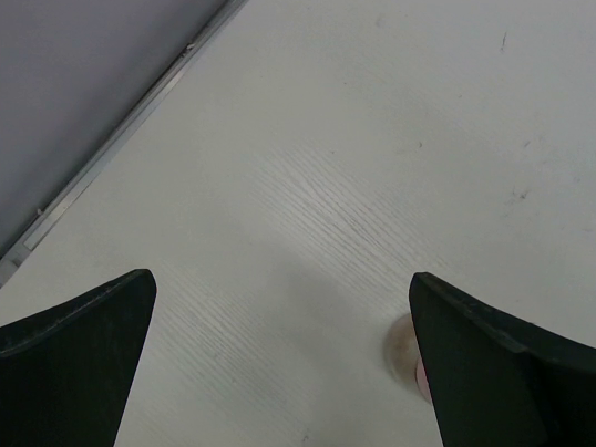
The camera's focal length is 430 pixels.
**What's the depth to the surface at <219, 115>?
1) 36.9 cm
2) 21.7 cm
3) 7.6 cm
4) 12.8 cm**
1)

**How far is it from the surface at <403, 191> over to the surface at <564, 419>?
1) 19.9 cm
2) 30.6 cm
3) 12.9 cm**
2)

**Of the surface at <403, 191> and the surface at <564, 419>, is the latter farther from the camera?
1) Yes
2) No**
2)

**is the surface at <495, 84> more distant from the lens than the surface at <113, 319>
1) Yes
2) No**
1)

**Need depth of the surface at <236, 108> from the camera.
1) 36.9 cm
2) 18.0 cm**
1)

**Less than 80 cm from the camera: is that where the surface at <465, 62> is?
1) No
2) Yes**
2)

